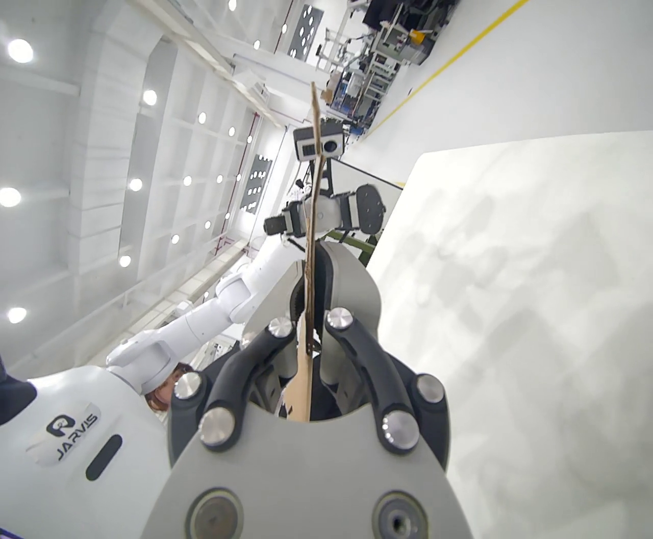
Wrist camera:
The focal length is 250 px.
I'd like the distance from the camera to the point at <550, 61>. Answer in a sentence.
From the viewpoint of this photo, the point at <550, 61> is 42.2 in away.

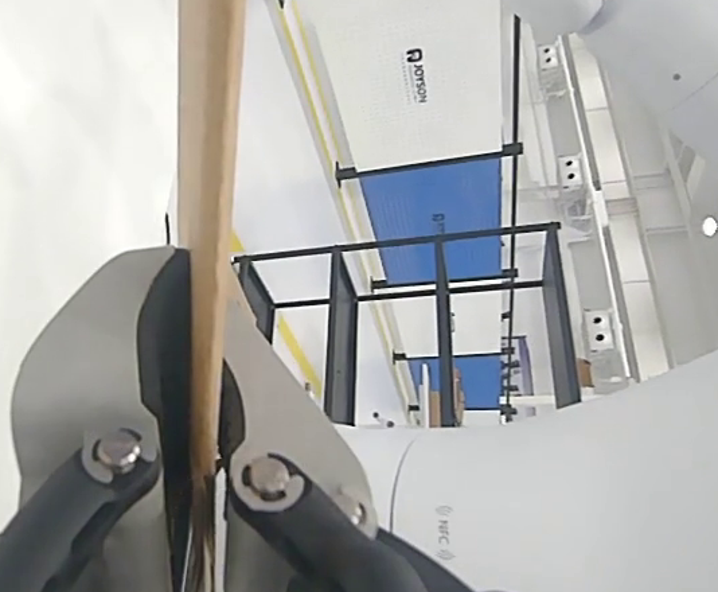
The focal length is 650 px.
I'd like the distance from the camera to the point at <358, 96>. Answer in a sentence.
From the viewpoint of this photo, the point at <358, 96> is 150.6 in away.

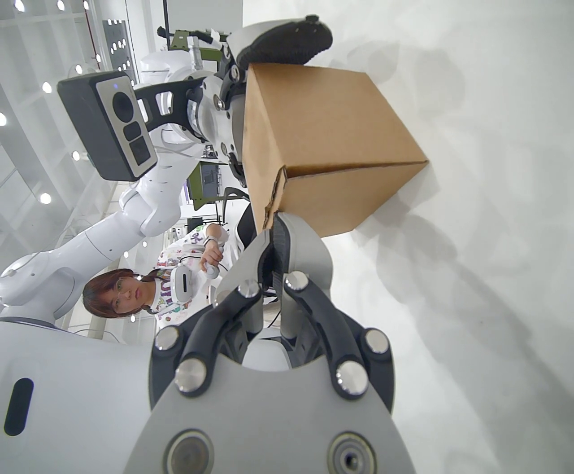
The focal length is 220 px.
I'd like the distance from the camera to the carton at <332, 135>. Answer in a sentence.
From the viewpoint of this photo, the carton at <332, 135> is 4.1 in away.

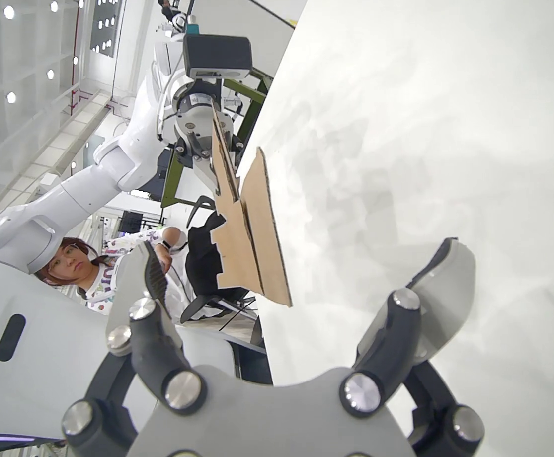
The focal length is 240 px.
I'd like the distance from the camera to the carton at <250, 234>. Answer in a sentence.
From the viewpoint of this photo, the carton at <250, 234> is 6.9 in away.

